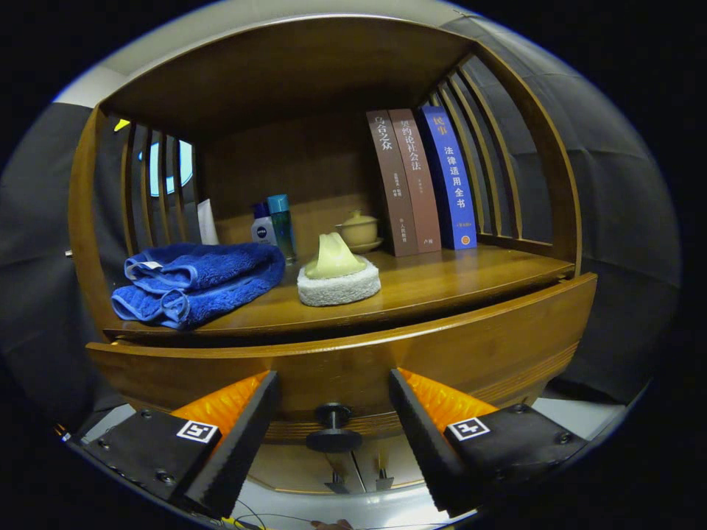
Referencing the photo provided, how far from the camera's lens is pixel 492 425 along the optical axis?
0.06 meters

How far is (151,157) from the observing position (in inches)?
10.35

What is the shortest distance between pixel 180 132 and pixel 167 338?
476 millimetres

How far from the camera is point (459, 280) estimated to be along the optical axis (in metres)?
0.20

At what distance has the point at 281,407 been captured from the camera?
0.13m

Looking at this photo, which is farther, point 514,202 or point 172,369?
point 514,202

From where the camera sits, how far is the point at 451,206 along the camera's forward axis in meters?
0.32

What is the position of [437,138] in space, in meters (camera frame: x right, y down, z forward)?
(0.128, -0.215, 0.294)

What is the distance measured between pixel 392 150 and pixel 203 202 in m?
0.36

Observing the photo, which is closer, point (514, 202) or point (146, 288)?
point (146, 288)

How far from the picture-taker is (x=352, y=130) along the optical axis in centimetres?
45.4

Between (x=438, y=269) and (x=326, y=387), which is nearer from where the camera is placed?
(x=326, y=387)

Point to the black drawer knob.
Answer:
[333, 427]

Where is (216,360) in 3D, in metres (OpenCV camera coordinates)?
(-0.083, 0.067, 0.119)

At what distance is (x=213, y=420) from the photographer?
6.7 centimetres

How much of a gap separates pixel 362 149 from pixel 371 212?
0.16 metres

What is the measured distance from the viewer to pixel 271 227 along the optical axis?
0.42 metres

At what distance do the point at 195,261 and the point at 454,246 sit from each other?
33.5 cm
